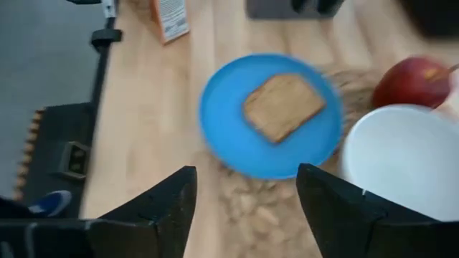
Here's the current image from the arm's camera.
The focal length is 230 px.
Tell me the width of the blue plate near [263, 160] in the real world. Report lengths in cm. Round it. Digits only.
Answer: 19
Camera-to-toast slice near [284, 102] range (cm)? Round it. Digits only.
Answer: 34
